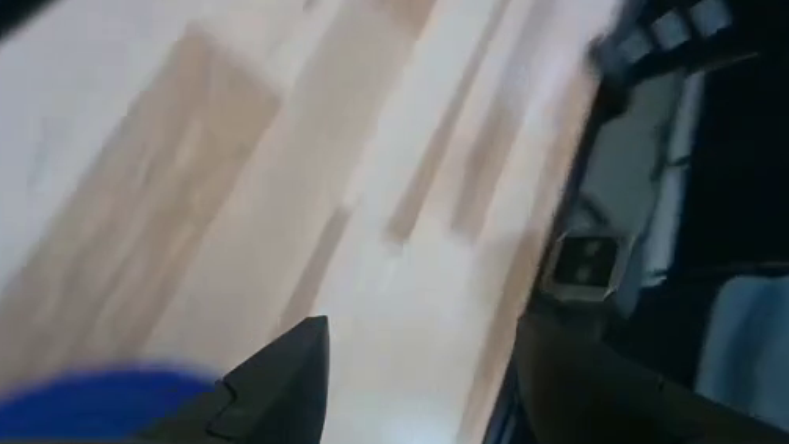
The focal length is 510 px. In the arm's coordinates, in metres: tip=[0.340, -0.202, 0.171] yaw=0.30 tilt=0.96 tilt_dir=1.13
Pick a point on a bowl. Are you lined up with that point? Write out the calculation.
Bowl: pixel (98, 410)
Where the gripper would land if it went straight down: (186, 371)
Offset right in the image ≈ -0.028 m
Offset up in the image ≈ -0.015 m
Image right, in the arm's axes = (cos(yaw), sin(yaw)) = (cos(0.30), sin(0.30)) = (0.955, 0.296)
Image up, in the arm's axes = (-sin(yaw), cos(yaw)) = (-0.296, 0.955)
Move = offset right × image right + offset up × image up = -0.028 × (0.955, 0.296) + (-0.015) × (-0.296, 0.955) = (-0.022, -0.023) m
Target = tip + move = (0.340, -0.202) + (-0.022, -0.023) = (0.318, -0.225) m
Distance to move = √((-0.022)² + (-0.023)²) = 0.032 m
Lined up (within 0.02 m)? 0.032 ≥ 0.02, so no
